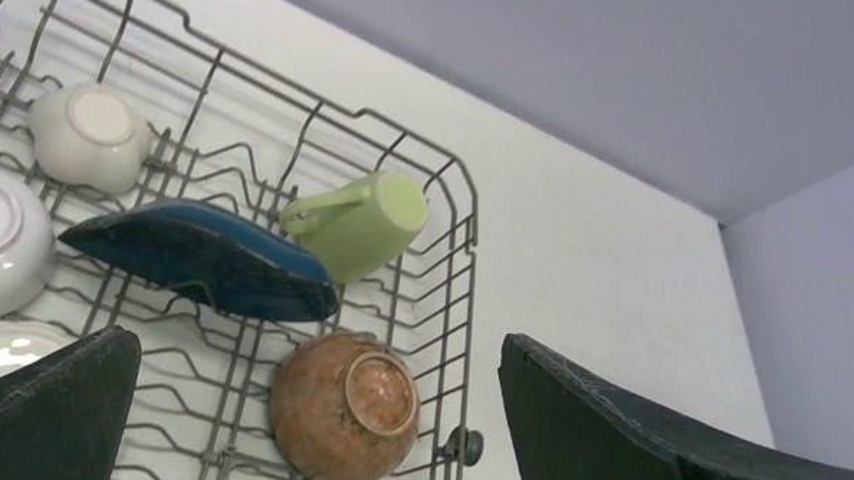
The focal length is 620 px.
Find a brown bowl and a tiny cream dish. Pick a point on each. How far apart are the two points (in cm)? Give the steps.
Brown bowl: pixel (342, 404), depth: about 46.1 cm
Tiny cream dish: pixel (84, 120), depth: about 48.4 cm
Gap in the image plane: about 29.7 cm
Depth gap = 48.4 - 46.1 = 2.3 cm
Total distance = sqrt(gap in the image plane^2 + depth gap^2) = sqrt(29.7^2 + 2.3^2) = 29.8 cm
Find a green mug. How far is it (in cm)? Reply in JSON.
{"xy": [360, 223], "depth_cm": 51.9}
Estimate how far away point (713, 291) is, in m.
0.893
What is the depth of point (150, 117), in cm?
57.3
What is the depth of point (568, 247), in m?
0.780
